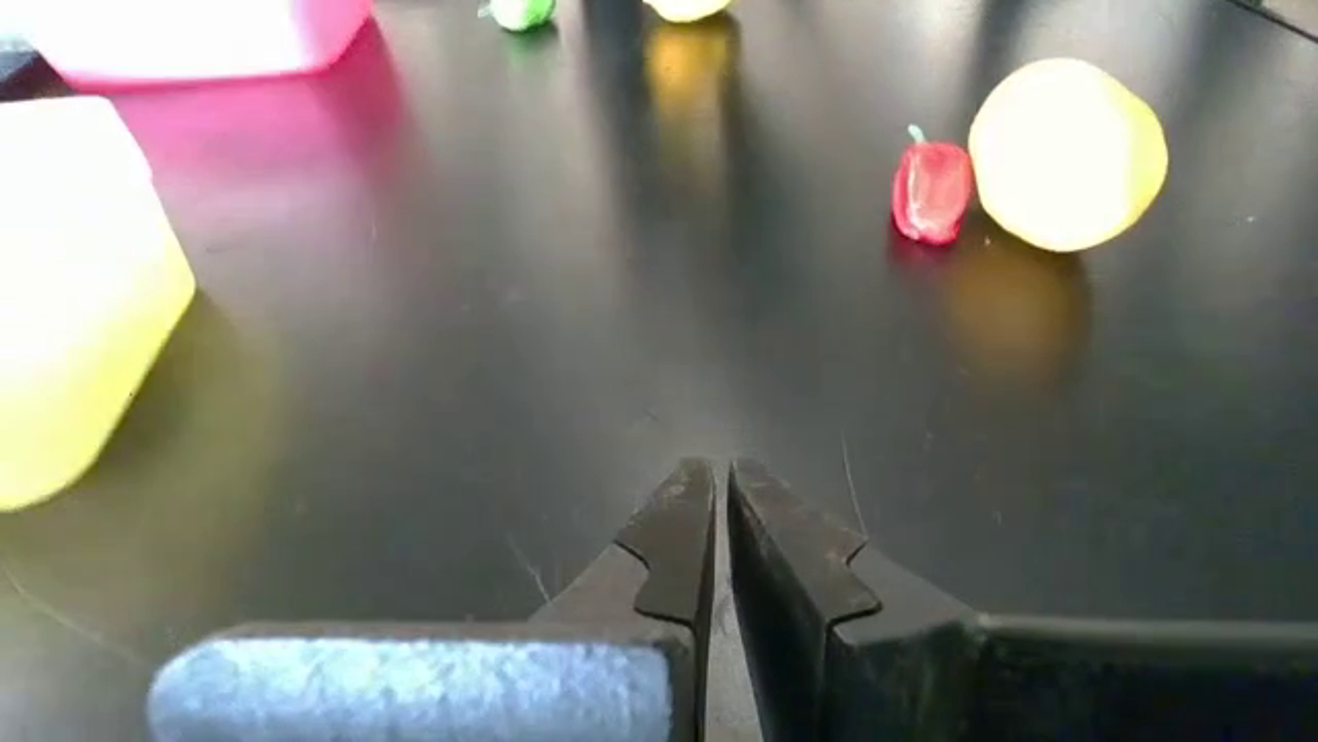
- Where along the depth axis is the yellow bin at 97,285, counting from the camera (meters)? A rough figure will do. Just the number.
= 0.21
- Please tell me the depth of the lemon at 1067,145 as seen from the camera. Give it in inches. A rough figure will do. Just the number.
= 8
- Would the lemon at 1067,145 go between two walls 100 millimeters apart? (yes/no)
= yes
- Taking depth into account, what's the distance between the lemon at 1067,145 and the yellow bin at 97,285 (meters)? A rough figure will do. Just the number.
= 0.31
